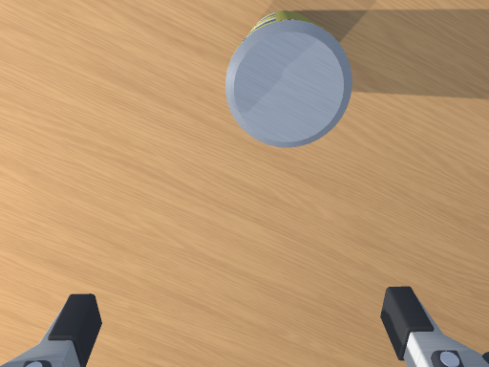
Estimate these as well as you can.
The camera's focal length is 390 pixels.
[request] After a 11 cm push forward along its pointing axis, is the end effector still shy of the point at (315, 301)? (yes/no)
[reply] Yes
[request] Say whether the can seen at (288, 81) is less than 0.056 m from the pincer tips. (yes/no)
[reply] No
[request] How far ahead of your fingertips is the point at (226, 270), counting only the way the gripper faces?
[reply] 19.1 cm
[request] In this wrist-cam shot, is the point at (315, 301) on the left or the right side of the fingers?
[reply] Right
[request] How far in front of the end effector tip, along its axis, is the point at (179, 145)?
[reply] 20.0 cm
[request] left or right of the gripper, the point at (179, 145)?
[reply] Left
